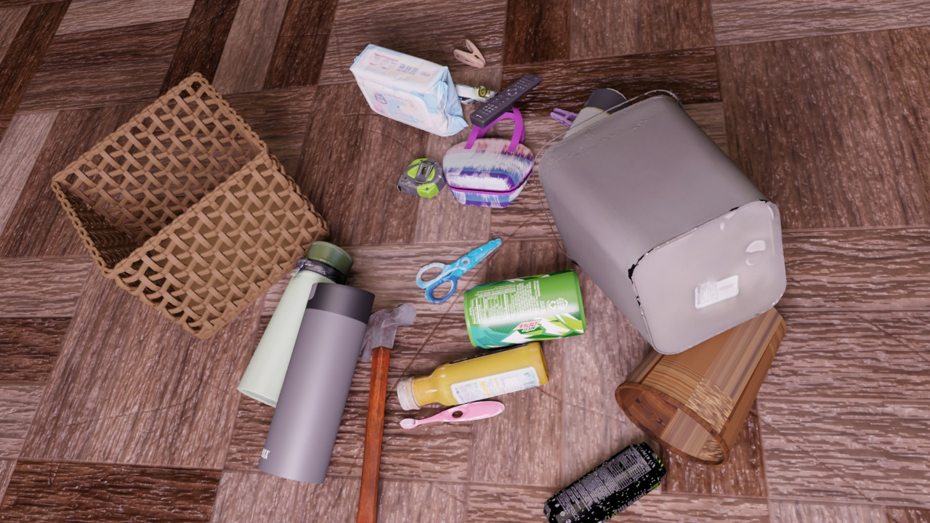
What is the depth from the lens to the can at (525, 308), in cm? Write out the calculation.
Edge pixels: (464, 319), (583, 301)
Real size parallel to the image plane ≈ 15.1 cm
Apparent size = sqrt((583 - 464)^2 + (319 - 301)^2) = 120 px
Focal length ≈ 670 px
Depth = focal length * real size / apparent size = 670 * 15.1 / 120 = 84.3 cm
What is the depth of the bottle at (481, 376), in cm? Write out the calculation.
Edge pixels: (398, 397), (545, 361)
Real size parallel to the image plane ≈ 18.9 cm
Apparent size = sqrt((545 - 398)^2 + (397 - 361)^2) = 151 px
Depth = focal length * real size / apparent size = 670 * 18.9 / 151 = 83.9 cm
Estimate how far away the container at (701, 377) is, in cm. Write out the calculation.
Edge pixels: (771, 308), (700, 463)
Real size parallel to the image plane ≈ 19.0 cm
Apparent size = sqrt((771 - 700)^2 + (463 - 308)^2) = 170 px
Depth = focal length * real size / apparent size = 670 * 19.0 / 170 = 74.9 cm
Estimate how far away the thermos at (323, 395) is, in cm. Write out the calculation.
Edge pixels: (344, 285), (288, 479)
Real size parallel to the image plane ≈ 25.5 cm
Apparent size = sqrt((344 - 288)^2 + (479 - 285)^2) = 202 px
Depth = focal length * real size / apparent size = 670 * 25.5 / 202 = 84.6 cm
